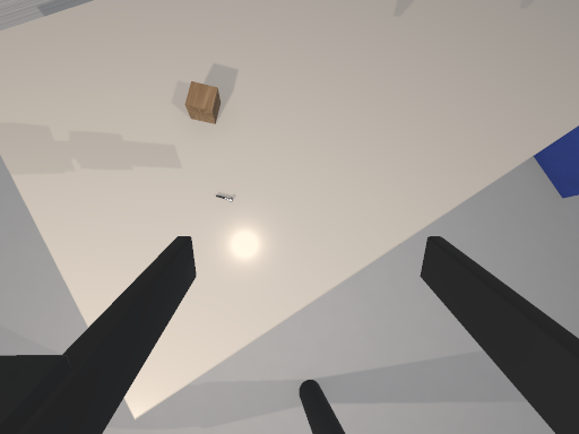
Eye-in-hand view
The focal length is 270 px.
Q: Give the depth of the block relative to the camera.
A: 33.6 centimeters
Q: Let me know the depth of the surface at <184, 16>.
A: 39.0 centimeters
Q: Q: in the gripper's own frame, how should the end effector translate to align with the block?
A: 11.7 centimeters to the left, then 8.4 centimeters up
Q: Along the tool's pointing axis, how far past the tip is the surface at <136, 250>?
A: 18.5 centimeters
Q: Which way must you shift to be aligned with the surface at <339, 96>: left or right?
A: Right
Q: Can you see if the surface at <136, 250> is left of the fingertips?
A: Yes
